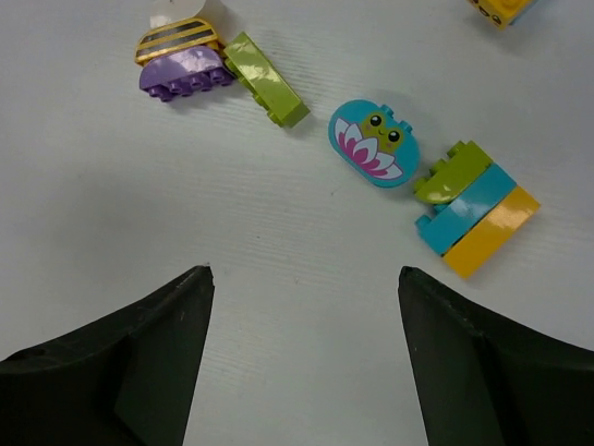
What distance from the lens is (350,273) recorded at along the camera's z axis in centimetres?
30.4

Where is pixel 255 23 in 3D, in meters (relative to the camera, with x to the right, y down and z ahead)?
(-0.030, -0.145, 0.309)

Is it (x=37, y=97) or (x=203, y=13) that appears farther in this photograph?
(x=37, y=97)

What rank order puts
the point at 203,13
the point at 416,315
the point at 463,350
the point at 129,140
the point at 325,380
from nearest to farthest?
the point at 463,350 → the point at 416,315 → the point at 203,13 → the point at 325,380 → the point at 129,140

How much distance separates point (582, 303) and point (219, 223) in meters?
0.253

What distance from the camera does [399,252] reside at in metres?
0.296

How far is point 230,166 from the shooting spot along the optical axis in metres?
0.318

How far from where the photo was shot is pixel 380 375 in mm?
303

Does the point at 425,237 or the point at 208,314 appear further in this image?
the point at 425,237

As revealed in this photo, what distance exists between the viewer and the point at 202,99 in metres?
0.320

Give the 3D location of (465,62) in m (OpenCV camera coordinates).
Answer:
(0.113, -0.107, 0.282)

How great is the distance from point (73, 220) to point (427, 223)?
0.899ft

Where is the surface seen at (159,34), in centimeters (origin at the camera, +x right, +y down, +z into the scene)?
(-9.4, -12.9, 29.2)

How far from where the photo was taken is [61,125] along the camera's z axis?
346 mm

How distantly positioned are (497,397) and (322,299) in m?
0.241

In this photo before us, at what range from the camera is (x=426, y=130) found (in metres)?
0.289

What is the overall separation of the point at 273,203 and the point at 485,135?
153 mm

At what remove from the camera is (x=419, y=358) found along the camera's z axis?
12.2cm

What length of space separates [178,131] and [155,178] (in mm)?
40

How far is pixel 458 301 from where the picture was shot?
0.350 ft

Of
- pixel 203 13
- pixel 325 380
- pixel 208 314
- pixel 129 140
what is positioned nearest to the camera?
pixel 208 314

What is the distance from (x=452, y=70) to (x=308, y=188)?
0.412 ft

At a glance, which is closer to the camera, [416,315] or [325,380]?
[416,315]
